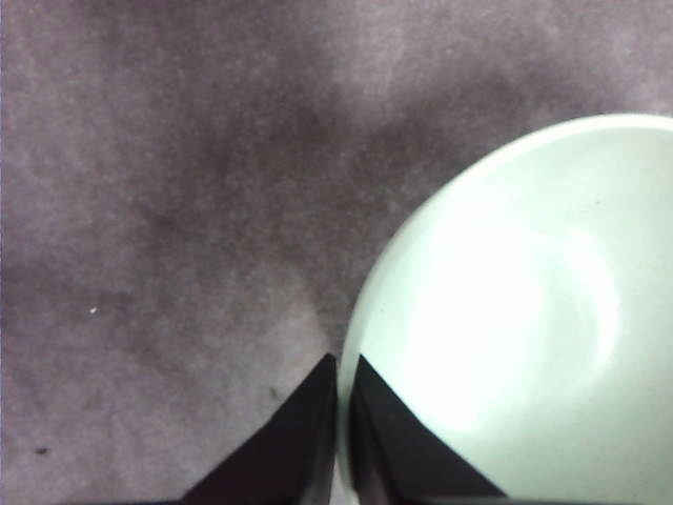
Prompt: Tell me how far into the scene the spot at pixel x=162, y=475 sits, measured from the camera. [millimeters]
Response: Close to 160 millimeters.

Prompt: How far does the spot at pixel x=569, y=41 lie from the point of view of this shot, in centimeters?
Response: It's roughly 17.3 centimeters from the lens.

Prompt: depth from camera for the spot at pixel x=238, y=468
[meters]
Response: Maybe 0.074 meters.

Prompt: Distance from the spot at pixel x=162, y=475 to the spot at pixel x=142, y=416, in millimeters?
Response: approx 21 millimeters

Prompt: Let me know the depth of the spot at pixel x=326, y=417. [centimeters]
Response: Depth: 9.3 centimeters.

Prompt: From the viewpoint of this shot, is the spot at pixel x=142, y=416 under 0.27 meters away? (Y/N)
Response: Y

